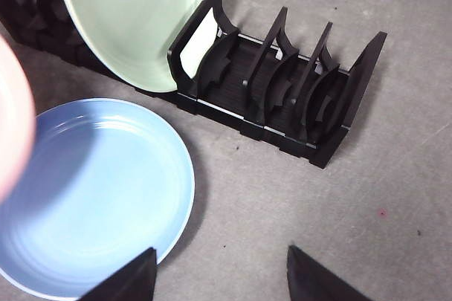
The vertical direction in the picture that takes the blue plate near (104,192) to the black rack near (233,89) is up.
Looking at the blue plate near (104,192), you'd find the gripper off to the right in this shot.
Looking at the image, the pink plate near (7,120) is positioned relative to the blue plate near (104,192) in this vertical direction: up.
